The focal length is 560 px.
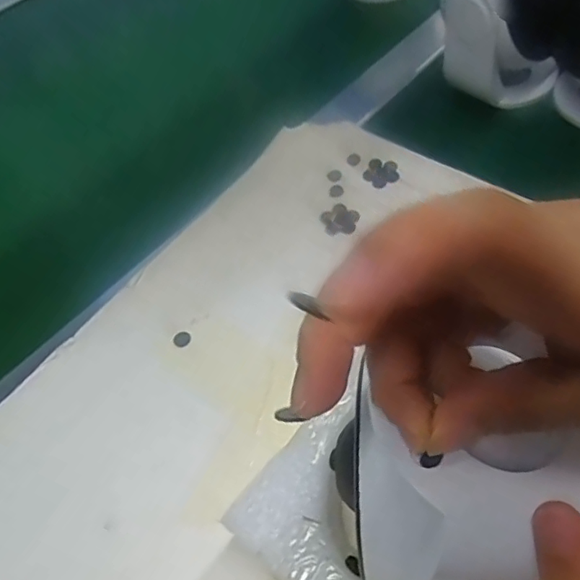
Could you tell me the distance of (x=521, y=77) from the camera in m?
0.445

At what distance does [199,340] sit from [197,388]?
3.1 centimetres

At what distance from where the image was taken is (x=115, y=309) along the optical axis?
0.381 meters

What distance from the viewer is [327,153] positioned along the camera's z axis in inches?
16.91

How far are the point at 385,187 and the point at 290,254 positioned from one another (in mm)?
88

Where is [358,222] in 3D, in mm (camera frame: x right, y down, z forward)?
(50, -45, 390)

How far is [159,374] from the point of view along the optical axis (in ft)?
1.145

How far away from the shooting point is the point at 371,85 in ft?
2.060

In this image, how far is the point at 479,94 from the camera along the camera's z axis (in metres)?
0.437

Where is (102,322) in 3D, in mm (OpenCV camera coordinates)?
(-113, 23, 376)

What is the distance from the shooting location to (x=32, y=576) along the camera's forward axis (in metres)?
0.292

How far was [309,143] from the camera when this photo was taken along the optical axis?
1.429 feet

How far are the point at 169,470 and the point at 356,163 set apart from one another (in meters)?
0.249

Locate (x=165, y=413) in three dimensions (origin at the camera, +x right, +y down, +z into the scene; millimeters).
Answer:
(-68, 73, 334)

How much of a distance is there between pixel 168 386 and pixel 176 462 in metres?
0.048

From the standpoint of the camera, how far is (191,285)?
37.7 centimetres
